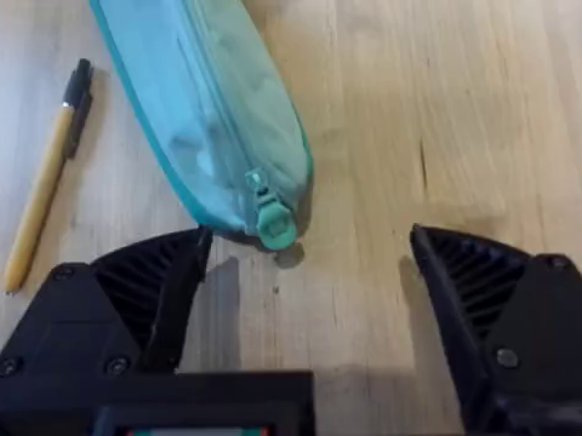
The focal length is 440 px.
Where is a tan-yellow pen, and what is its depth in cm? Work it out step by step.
Pixel: (43, 182)
Edges: (11, 292), (90, 64)
Size in pixels = sqrt((90 - 11)**2 + (292 - 64)**2) = 241 px
True size ~ 14.8 cm
Depth = focal length * true size / size in pixels = 440 * 14.8 / 241 = 27.0 cm
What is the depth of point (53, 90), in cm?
28.8
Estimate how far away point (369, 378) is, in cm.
24.1
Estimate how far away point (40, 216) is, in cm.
26.2
